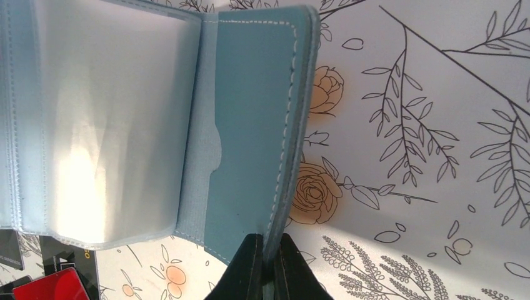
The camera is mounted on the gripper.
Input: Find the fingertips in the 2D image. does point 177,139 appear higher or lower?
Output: higher
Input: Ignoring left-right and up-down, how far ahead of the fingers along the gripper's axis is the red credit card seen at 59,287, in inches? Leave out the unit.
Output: 2.0
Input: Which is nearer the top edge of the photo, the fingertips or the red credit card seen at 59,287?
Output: the fingertips
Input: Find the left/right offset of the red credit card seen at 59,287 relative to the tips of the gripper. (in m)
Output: 0.145 to the left
